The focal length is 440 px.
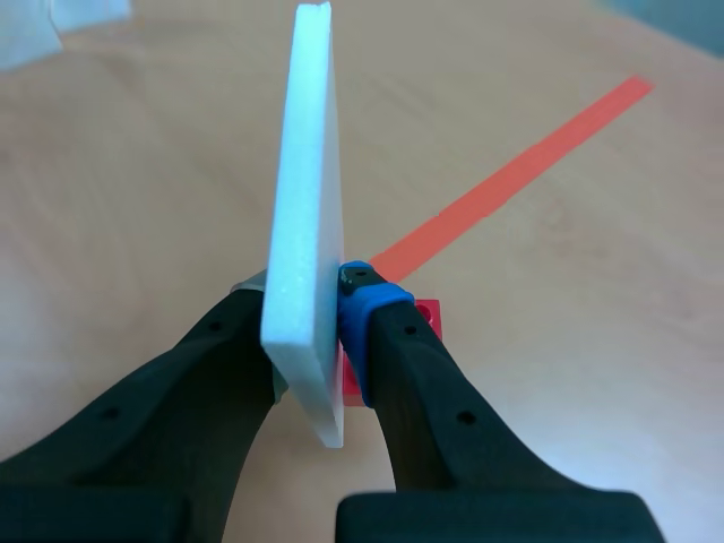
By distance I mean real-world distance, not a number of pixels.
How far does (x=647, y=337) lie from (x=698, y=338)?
0.092 feet

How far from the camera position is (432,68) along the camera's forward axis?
1.241 ft

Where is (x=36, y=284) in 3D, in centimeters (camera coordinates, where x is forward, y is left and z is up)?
(23.1, 17.6, -0.8)

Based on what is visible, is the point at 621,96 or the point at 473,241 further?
the point at 621,96

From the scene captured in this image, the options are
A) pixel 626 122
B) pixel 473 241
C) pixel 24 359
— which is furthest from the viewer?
pixel 626 122

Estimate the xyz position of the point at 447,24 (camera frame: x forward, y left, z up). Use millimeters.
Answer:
(423, -76, 236)

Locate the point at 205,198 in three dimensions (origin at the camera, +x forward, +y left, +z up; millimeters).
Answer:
(272, 101, 44)

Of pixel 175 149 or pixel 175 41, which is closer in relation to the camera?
pixel 175 149

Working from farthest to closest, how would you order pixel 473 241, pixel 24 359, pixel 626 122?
1. pixel 626 122
2. pixel 473 241
3. pixel 24 359

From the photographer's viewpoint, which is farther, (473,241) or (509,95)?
(509,95)

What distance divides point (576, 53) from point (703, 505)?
36.9cm

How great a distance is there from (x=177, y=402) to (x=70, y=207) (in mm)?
246

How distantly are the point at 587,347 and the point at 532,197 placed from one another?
0.351 feet

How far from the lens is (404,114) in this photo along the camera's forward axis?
0.337m

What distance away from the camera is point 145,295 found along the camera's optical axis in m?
0.231

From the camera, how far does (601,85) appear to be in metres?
0.371

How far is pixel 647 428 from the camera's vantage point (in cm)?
20.3

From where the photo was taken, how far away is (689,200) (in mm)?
292

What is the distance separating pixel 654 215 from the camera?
0.926ft

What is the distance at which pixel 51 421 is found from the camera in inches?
7.64

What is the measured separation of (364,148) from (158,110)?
15.2cm

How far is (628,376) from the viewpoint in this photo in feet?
0.713

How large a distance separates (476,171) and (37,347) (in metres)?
0.274
